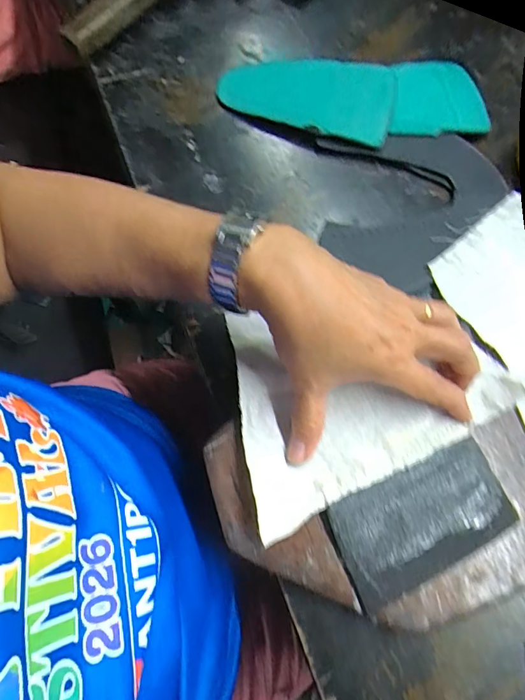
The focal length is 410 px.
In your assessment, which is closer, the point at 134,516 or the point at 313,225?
the point at 134,516

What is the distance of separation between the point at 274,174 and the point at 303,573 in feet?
1.02

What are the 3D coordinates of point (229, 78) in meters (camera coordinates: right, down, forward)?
(-0.030, -0.252, 0.382)

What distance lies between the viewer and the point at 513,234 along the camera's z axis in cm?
34.5

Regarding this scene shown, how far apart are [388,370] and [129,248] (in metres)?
0.17

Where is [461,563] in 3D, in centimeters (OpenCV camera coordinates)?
(12.4, 13.2, 25.6)

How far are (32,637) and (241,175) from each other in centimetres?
33.7

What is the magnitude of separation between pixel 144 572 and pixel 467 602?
0.649 feet

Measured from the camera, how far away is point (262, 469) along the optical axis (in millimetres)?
260

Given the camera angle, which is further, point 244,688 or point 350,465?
point 244,688

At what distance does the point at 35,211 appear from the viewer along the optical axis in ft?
0.85

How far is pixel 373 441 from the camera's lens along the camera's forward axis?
0.910 ft

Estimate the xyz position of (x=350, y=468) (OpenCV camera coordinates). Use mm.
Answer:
(58, 78, 271)

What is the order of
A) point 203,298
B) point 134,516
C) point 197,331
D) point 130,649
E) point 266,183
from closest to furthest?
point 130,649, point 134,516, point 203,298, point 197,331, point 266,183

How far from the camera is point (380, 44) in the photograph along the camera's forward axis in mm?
392

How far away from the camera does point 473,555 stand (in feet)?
0.84

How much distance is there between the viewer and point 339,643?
0.26m

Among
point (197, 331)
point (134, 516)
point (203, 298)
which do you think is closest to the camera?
point (134, 516)

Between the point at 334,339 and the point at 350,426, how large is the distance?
0.08 metres

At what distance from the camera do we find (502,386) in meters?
0.28

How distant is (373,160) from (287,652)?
46.2 cm

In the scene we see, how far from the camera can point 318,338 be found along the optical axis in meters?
0.22

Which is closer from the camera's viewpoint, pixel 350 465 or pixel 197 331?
pixel 350 465
